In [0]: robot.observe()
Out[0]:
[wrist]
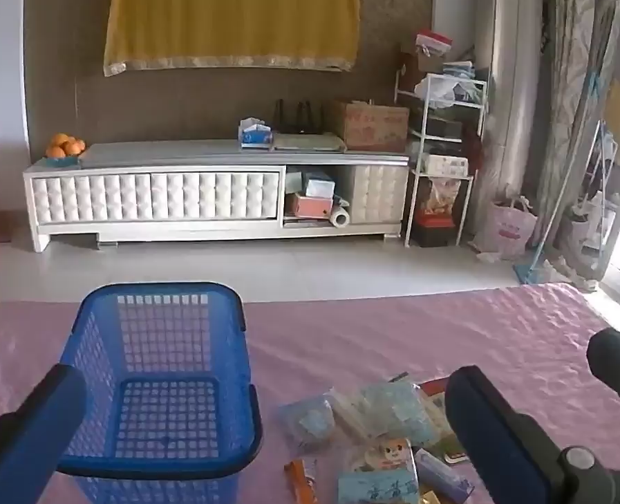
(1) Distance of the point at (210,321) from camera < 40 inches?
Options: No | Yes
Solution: Yes
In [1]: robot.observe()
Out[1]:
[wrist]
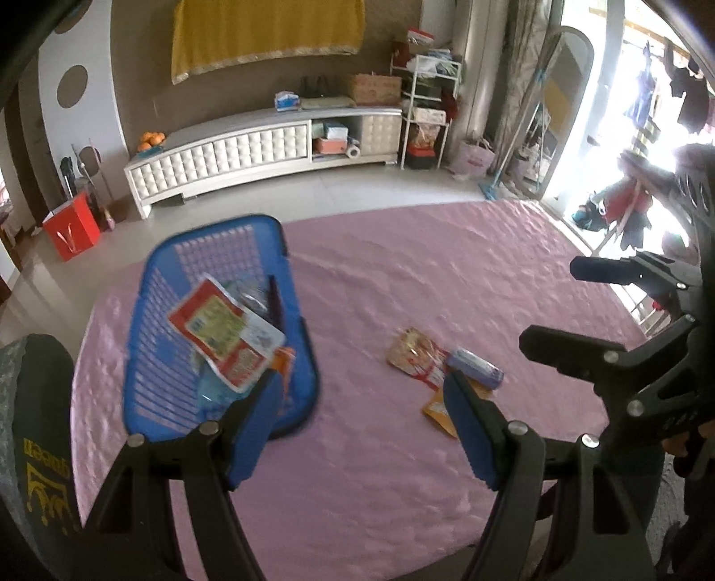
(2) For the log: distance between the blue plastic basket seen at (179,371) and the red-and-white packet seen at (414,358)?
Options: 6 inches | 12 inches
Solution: 12 inches
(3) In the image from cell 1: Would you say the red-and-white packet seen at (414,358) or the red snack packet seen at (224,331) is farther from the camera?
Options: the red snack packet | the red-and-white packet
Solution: the red-and-white packet
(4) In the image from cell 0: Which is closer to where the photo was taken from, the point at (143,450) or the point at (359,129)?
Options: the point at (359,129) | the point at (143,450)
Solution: the point at (143,450)
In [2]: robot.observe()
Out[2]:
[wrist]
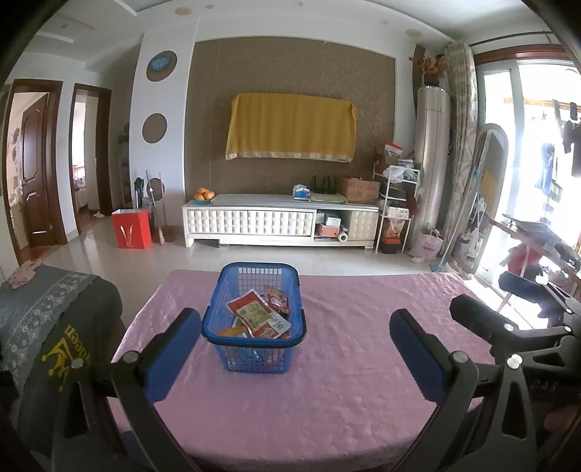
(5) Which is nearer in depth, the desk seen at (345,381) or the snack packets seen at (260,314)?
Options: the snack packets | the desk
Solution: the desk
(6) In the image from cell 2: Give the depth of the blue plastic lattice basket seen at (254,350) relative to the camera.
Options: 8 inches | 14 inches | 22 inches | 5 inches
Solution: 14 inches
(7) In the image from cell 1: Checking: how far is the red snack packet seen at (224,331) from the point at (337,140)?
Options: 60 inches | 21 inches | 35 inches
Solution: 60 inches
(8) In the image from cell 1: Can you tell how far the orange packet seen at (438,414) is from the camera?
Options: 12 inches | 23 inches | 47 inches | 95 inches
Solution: 12 inches
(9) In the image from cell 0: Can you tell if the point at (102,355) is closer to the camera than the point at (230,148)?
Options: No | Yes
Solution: Yes
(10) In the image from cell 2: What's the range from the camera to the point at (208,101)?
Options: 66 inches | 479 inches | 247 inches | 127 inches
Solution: 66 inches
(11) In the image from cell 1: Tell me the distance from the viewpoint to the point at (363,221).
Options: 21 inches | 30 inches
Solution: 21 inches
